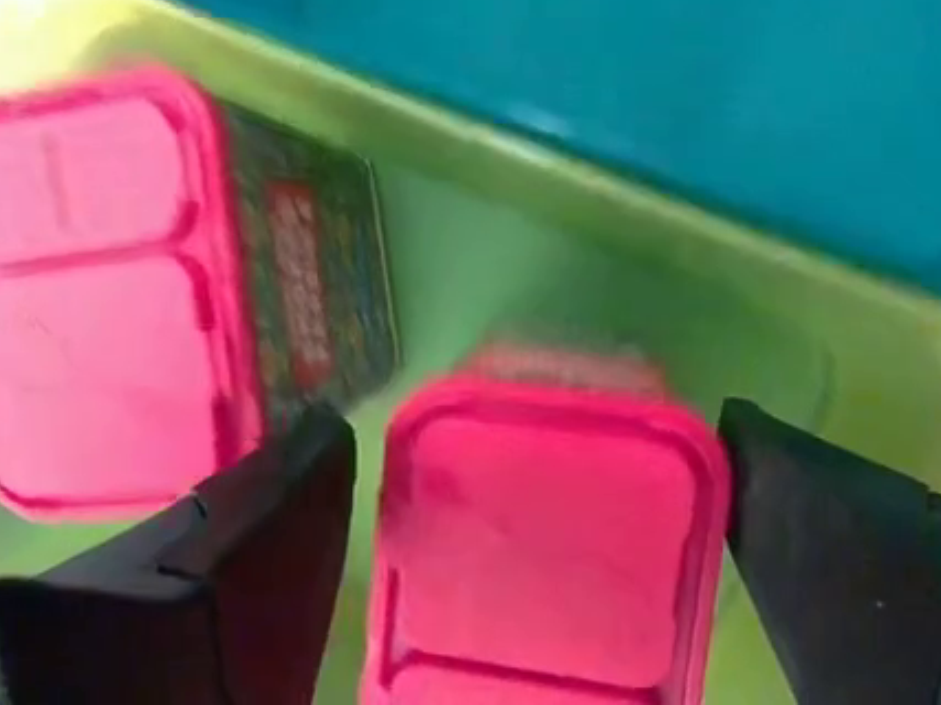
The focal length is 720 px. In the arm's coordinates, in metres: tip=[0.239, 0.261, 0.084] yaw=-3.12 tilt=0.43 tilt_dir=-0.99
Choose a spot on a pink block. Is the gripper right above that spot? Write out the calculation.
Pink block: at (549, 540)
Going straight down, the gripper lands at: (530, 442)
Gap right in the image ≈ 0.005 m
Gap up in the image ≈ -0.009 m
Image right, in the arm's axes = (cos(yaw), sin(yaw)) = (cos(-3.12), sin(-3.12)) = (-1.000, -0.022)
Image up, in the arm's axes = (-sin(yaw), cos(yaw)) = (0.022, -1.000)
Move = gap right · image right + gap up · image up = 0.005 · (-1.000, -0.022) + (-0.009) · (0.022, -1.000) = (-0.005, 0.009) m
Goal = tip + move = (0.239, 0.261) + (-0.005, 0.009) = (0.234, 0.270) m
Length of the move = √((-0.005)² + 0.009²) = 0.010 m
Lined up (within 0.02 m)? 0.010 < 0.02, so yes
